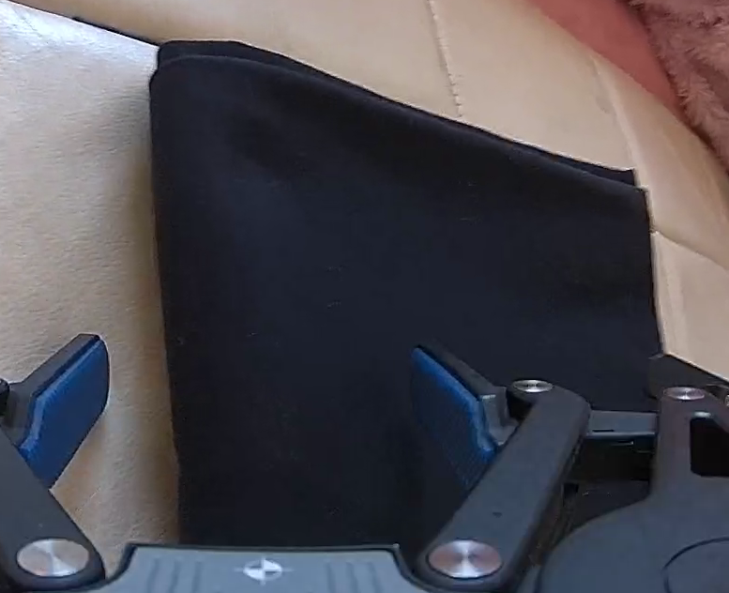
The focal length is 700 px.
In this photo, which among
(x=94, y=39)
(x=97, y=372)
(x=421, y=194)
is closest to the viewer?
(x=97, y=372)

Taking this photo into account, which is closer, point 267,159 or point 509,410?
point 509,410

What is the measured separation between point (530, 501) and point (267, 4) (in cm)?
21.4

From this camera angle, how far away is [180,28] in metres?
0.206

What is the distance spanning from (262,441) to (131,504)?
34 mm

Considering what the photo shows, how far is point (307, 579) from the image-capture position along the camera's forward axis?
63mm

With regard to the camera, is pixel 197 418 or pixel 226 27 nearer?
pixel 197 418

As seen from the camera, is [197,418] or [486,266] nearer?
[197,418]

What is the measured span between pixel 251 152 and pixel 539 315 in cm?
12.5

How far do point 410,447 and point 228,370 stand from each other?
5.9 cm

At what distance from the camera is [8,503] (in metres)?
0.068

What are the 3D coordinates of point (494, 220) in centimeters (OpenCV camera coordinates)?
(4.6, -2.6, 24.3)

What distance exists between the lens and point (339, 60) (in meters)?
0.257

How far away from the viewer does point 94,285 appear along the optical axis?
0.163 meters

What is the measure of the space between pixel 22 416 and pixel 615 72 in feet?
1.646

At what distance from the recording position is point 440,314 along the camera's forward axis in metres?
0.215

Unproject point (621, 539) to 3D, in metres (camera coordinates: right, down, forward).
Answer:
(0.028, 0.026, 0.068)

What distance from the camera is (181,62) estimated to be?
0.179 meters

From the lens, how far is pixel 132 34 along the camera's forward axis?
19.2cm

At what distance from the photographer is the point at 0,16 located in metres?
0.161

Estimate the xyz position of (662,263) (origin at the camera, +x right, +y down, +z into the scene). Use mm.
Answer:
(194, -16, 427)

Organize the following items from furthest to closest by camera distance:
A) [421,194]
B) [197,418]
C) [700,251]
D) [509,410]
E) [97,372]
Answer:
1. [700,251]
2. [421,194]
3. [197,418]
4. [97,372]
5. [509,410]
